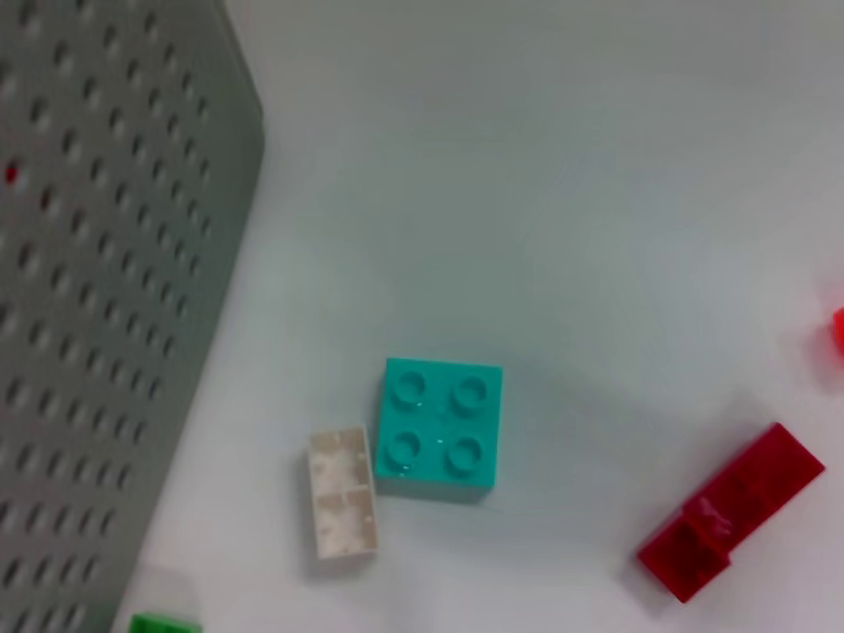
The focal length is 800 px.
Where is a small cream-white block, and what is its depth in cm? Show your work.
Pixel: (344, 495)
Edges: (336, 431), (349, 556)
Apparent size = √((349 - 336)² + (556 - 431)²) = 126 px
Real size ≈ 3.1 cm
Depth = focal length · real size / apparent size = 800 · 3.1 / 126 = 19.7 cm
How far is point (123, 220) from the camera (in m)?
0.155
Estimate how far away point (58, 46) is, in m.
0.124
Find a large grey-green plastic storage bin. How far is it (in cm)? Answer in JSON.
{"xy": [92, 303], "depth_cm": 15.1}
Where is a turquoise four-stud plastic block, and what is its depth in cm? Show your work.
Pixel: (438, 425)
Edges: (433, 483), (444, 362)
Apparent size = √((444 - 433)² + (483 - 362)²) = 121 px
Real size ≈ 3.1 cm
Depth = focal length · real size / apparent size = 800 · 3.1 / 121 = 20.5 cm
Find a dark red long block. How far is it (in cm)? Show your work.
Pixel: (728, 512)
Edges: (658, 582), (798, 442)
Apparent size = √((798 - 658)² + (582 - 442)²) = 198 px
Real size ≈ 4.9 cm
Depth = focal length · real size / apparent size = 800 · 4.9 / 198 = 19.8 cm
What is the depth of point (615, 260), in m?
0.225
